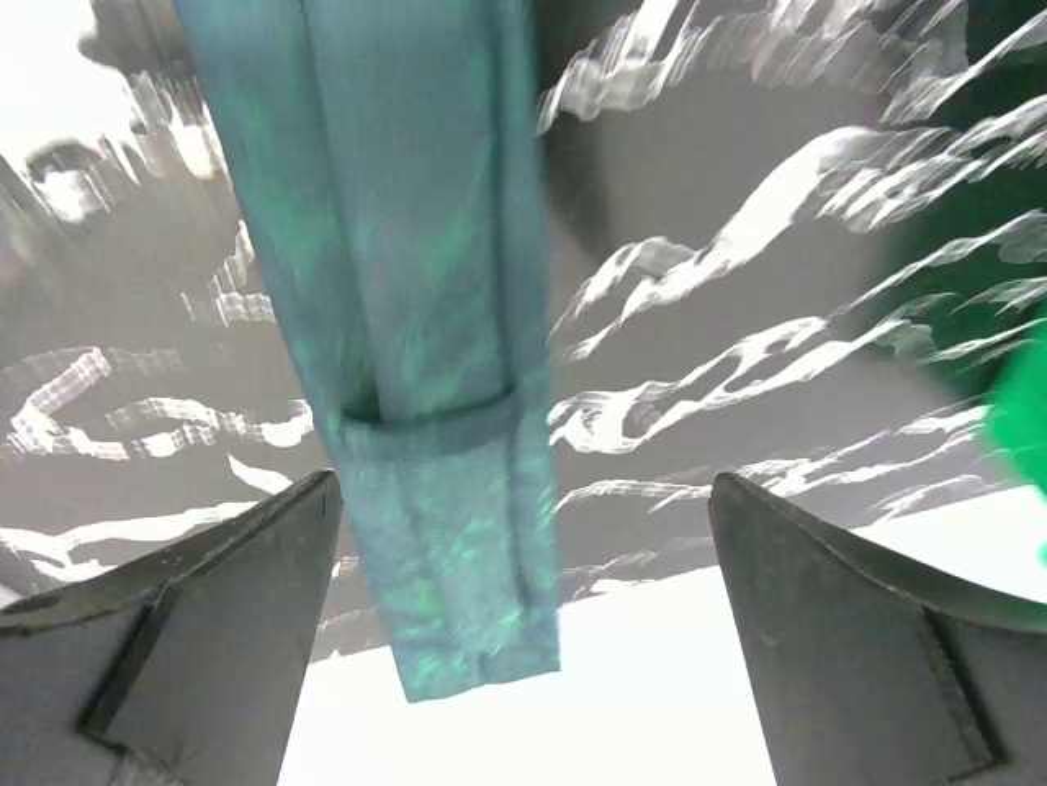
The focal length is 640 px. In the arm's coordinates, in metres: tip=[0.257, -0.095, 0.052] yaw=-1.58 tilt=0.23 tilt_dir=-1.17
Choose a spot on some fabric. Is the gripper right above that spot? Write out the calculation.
Fabric: pixel (377, 121)
Going straight down, the gripper lands at: (495, 378)
Error right in the picture: about -0.020 m
Error up in the picture: about 0.071 m
Picture right, in the arm's axes = (cos(yaw), sin(yaw)) = (cos(-1.58), sin(-1.58)) = (-0.009, -1.000)
Picture up, in the arm's axes = (-sin(yaw), cos(yaw)) = (1.000, -0.009)
Move = error right * picture right + error up * picture up = -0.020 * (-0.009, -1.000) + 0.071 * (1.000, -0.009) = (0.071, 0.019) m
New position = tip + move = (0.257, -0.095) + (0.071, 0.019) = (0.328, -0.076) m
Length of the move = sqrt(0.071^2 + 0.019^2) = 0.073 m
Lined up (within 0.02 m)? 0.073 >= 0.02, so no
